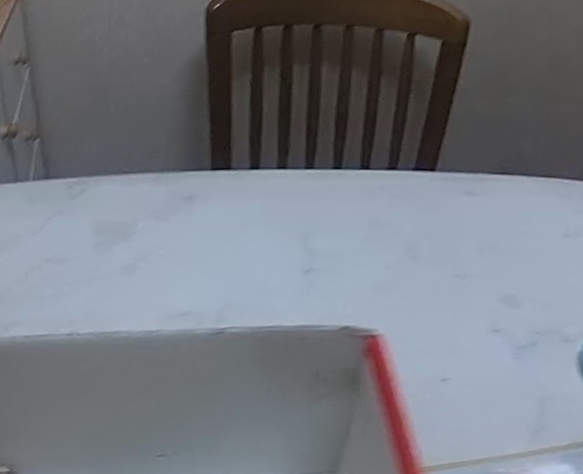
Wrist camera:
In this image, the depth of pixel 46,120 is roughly 115 cm.
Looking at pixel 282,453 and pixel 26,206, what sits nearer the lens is pixel 282,453.
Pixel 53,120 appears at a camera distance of 115 cm.
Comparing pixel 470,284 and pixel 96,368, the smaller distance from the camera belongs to pixel 96,368.
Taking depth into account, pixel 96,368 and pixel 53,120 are 99 cm apart.
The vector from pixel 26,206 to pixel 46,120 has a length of 71 cm.
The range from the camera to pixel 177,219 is 51 cm.
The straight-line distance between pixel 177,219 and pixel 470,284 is 23 cm.
